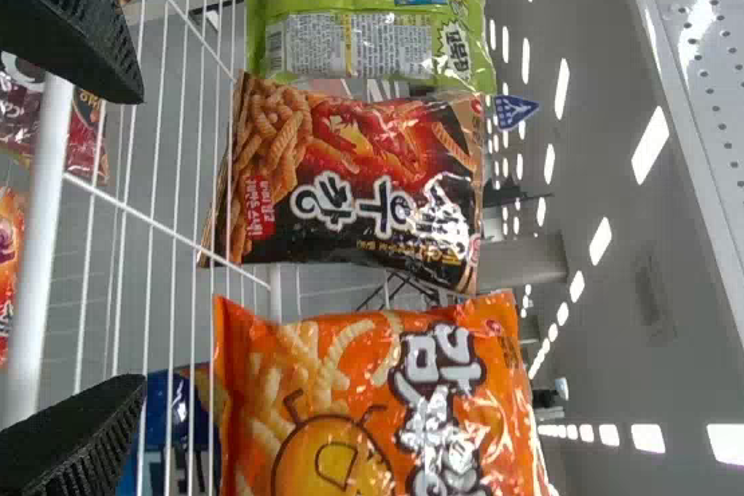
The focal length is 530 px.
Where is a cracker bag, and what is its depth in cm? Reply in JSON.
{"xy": [373, 424], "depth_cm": 33.3}
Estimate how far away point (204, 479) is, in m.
0.364
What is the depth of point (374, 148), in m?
0.407
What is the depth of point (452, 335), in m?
0.370
